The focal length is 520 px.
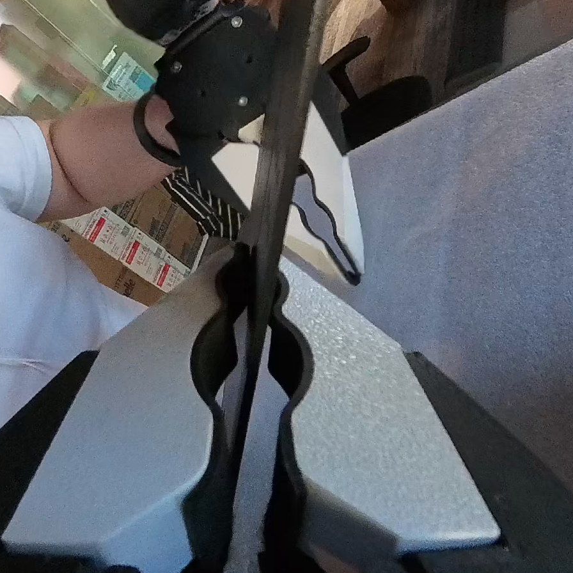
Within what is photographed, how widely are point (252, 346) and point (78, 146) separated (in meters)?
0.423

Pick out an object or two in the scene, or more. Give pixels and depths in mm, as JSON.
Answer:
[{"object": "grey foam sheet", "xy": [545, 213], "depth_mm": 237}]

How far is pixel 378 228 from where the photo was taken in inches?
12.38

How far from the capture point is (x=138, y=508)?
66mm

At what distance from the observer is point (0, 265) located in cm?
33.9

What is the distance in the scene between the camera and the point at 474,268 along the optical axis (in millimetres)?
246

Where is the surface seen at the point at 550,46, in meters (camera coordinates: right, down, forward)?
(0.150, -0.136, 0.305)

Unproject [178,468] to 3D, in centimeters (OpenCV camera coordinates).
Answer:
(-1.6, 2.6, 7.2)

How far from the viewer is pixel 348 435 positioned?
0.078 metres

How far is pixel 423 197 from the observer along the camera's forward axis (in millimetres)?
301

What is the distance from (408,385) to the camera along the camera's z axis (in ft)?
0.291

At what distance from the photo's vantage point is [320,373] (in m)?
0.090
